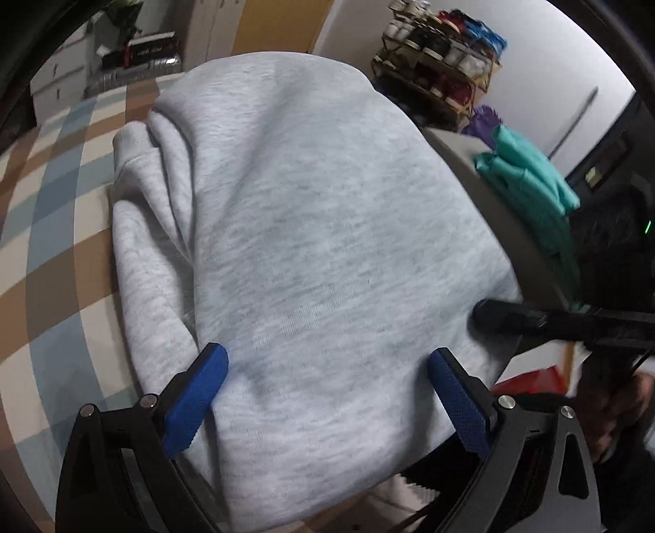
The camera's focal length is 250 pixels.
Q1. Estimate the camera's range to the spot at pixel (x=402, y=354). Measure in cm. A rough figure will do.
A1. About 10 centimeters.

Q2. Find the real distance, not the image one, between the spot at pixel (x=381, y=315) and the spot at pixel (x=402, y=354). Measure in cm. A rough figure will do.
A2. approx 2 centimeters

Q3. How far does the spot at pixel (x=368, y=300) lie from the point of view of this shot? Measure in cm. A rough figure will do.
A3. Its depth is about 11 centimeters.

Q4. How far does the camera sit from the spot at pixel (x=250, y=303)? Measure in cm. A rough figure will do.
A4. It's about 11 centimeters away.

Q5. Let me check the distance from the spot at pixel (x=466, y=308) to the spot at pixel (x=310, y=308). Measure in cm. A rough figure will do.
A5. Around 8 centimeters, point to point.

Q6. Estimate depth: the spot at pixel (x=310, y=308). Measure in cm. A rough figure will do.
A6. Approximately 11 centimeters.

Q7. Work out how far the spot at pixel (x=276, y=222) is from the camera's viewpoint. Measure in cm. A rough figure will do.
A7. I'd say 11 centimeters.

